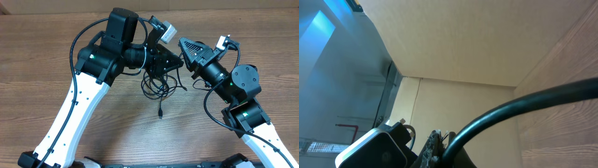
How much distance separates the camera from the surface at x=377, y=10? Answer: 22.2 in.
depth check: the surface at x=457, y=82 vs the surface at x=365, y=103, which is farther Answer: The surface at x=365, y=103.
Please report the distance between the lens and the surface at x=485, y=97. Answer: 41.2 in.
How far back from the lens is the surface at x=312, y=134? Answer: 118.0 in.
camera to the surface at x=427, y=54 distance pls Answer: 30.5 in.
